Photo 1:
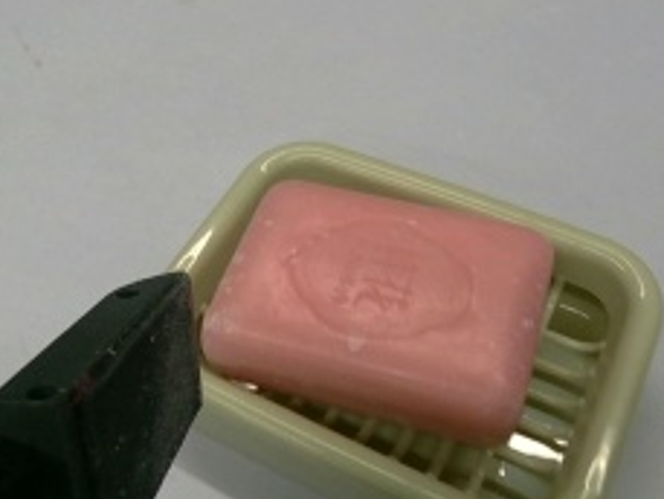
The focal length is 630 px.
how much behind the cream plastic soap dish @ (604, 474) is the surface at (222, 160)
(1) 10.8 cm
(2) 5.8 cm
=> 1
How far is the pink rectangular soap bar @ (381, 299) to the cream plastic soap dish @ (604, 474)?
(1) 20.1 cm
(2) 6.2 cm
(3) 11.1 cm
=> 2
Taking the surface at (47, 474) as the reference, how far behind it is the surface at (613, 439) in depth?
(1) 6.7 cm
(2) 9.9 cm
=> 1
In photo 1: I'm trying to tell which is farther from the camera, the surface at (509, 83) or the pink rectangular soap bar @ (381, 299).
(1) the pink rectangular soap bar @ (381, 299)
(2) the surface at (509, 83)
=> 2
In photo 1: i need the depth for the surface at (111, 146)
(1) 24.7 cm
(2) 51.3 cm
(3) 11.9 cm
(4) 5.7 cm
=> 1
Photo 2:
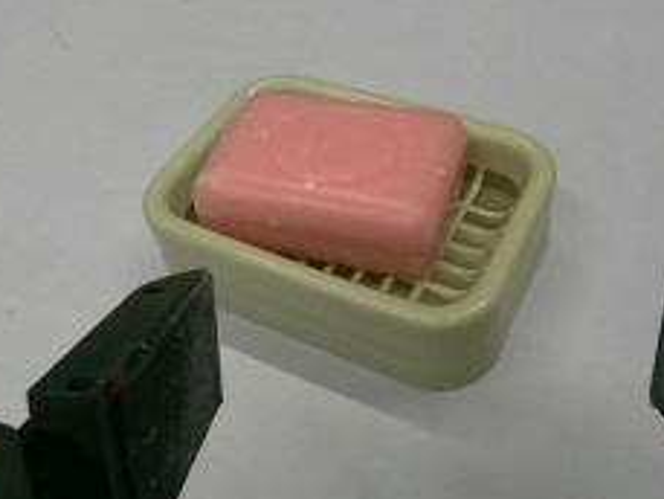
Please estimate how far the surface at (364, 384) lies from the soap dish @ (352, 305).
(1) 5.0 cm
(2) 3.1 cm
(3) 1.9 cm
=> 2
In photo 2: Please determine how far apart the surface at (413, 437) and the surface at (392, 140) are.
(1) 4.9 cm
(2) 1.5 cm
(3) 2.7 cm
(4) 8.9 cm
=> 4
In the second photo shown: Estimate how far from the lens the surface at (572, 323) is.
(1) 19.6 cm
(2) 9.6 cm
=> 1
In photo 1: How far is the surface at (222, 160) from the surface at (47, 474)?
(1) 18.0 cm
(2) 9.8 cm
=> 1
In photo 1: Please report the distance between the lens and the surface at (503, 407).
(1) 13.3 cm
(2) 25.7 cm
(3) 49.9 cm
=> 1
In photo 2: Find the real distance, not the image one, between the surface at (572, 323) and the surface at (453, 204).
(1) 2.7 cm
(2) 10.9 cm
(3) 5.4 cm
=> 3
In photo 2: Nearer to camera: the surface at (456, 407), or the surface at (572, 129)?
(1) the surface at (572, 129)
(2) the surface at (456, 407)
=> 2
